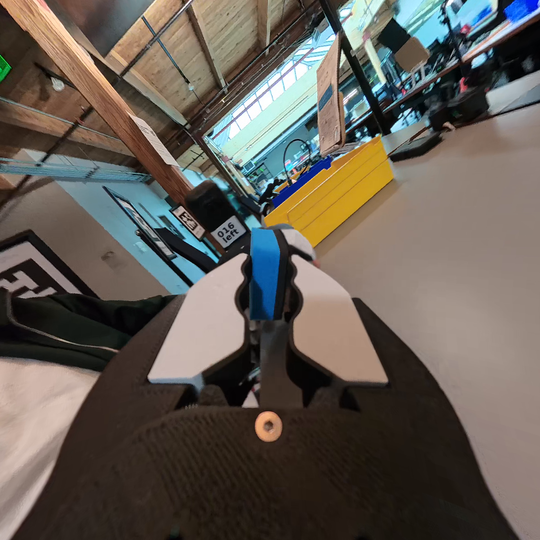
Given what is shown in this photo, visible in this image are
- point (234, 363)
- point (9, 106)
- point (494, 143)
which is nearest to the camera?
point (234, 363)

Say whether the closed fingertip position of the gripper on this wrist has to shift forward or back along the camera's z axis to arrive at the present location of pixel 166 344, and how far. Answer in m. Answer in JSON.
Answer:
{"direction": "back", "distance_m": 0.072}

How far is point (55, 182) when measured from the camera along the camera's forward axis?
342.1 centimetres

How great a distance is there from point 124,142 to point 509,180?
219.1 centimetres

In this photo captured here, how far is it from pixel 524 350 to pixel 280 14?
6785 mm

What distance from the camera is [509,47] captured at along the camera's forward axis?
1419 millimetres

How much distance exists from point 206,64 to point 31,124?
322.4 cm

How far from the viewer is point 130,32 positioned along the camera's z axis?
9.511 ft

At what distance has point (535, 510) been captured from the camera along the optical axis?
0.311 feet

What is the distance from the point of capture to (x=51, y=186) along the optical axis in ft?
11.23

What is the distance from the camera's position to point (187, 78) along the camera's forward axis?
4366 mm

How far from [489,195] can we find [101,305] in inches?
23.98

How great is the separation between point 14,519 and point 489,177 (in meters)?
0.60

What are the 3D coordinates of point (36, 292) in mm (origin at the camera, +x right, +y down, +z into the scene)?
(-671, 64, 651)

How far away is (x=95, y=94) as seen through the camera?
1.62 m

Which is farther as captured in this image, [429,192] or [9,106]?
[9,106]

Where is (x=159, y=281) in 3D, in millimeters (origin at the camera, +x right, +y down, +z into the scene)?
(-1956, 212, 4025)

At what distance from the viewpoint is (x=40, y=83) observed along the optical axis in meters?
2.70

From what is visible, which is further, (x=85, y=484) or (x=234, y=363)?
(x=234, y=363)

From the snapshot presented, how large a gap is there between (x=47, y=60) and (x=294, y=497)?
13.921 feet

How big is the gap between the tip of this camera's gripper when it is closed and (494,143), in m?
0.47

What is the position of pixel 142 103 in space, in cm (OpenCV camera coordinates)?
(-233.1, -305.2, 415.0)

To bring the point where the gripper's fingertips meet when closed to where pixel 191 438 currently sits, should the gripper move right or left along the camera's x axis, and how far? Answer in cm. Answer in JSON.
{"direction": "left", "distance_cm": 1.6}

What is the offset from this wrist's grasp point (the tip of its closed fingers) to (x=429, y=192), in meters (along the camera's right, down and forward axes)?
(0.263, -0.121, 0.228)

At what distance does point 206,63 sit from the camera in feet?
14.49

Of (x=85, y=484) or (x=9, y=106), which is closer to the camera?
(x=85, y=484)

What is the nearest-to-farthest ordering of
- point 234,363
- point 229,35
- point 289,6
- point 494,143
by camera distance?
point 234,363, point 494,143, point 229,35, point 289,6
